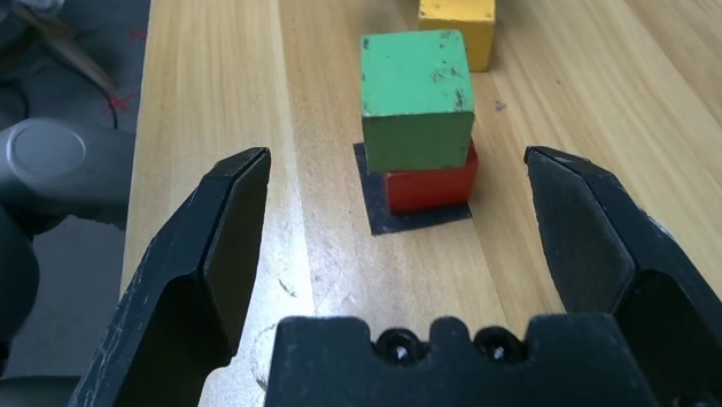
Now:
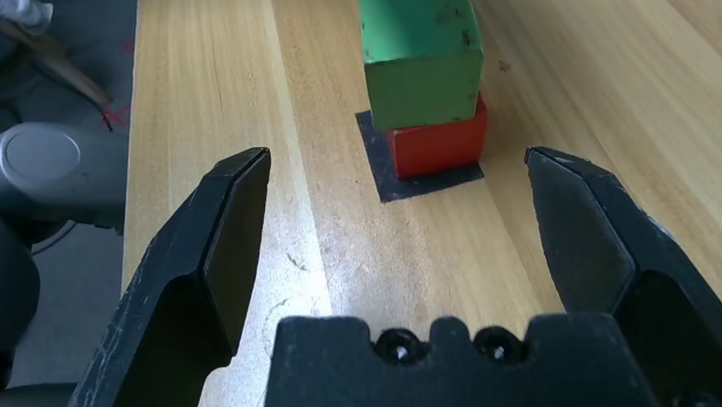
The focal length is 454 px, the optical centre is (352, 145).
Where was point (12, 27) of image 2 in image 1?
[23, 9]
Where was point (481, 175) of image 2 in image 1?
[469, 215]
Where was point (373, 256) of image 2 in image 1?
[360, 288]
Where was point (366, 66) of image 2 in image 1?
[364, 117]
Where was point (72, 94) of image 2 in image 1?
[79, 78]
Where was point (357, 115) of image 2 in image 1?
[355, 146]
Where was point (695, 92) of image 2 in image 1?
[681, 147]
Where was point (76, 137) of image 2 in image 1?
[83, 134]
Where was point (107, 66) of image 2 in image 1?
[115, 52]
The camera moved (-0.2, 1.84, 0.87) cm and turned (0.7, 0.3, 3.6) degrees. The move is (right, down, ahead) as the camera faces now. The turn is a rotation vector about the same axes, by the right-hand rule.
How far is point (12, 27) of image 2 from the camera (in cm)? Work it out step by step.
Same point in image 1: (23, 9)
Lens distortion: small
With the camera's turn undone = (23, 9) rotated by (-0.7, -0.3, -3.6) degrees = (13, 35)
Parallax in y = 35 - 27 = 8 px, too small to triangulate
Depth ≈ 102.9 cm
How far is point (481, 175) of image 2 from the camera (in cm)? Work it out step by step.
Same point in image 1: (469, 215)
Lens distortion: small
With the camera's turn undone = (469, 215) rotated by (-0.7, -0.3, -3.6) degrees = (471, 213)
Parallax in y = 213 - 175 = 38 px
Pixels from centre = 213 - 145 = 68 px
Depth = (focal length * move down - pixels from centre * move ahead) / parallax = (454 * 1.84 - 68 * 0.87) / 38 = (835.36 - 59.16) / 38 = 776.2 / 38 = 20.4 cm
